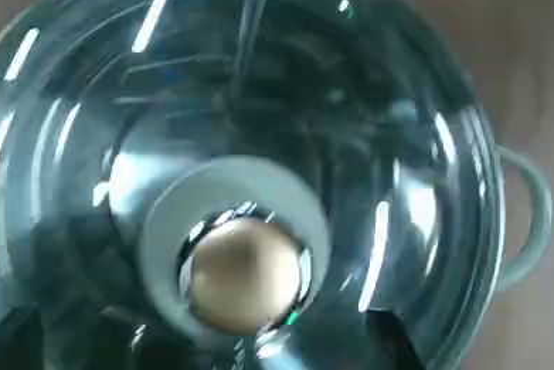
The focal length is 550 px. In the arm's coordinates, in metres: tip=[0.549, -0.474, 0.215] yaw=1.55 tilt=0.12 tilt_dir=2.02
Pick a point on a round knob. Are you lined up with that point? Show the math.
Round knob: at (241, 271)
Spot straight below the gripper: (204, 290)
Gap right in the image ≈ 0.012 m
Gap up in the image ≈ 0.006 m
Image right, in the arm's axes = (cos(yaw), sin(yaw)) = (cos(1.55), sin(1.55)) = (0.021, 1.000)
Image up, in the arm's axes = (-sin(yaw), cos(yaw)) = (-1.000, 0.021)
Move = gap right × image right + gap up × image up = 0.012 × (0.021, 1.000) + 0.006 × (-1.000, 0.021) = (-0.006, 0.012) m
Target = tip + move = (0.549, -0.474) + (-0.006, 0.012) = (0.543, -0.462) m
Length of the move = √((-0.006)² + 0.012²) = 0.013 m
Lined up (within 0.02 m)? 0.013 < 0.02, so yes
